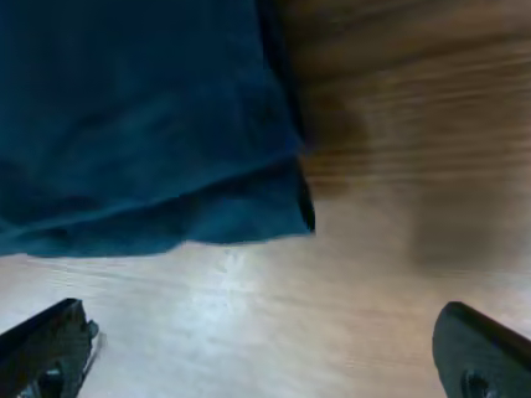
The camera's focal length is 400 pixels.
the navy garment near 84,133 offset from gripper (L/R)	Left: 6.6 centimeters
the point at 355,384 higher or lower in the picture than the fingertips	Lower
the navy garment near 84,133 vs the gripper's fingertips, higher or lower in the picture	Higher
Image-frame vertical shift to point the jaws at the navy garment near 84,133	Up
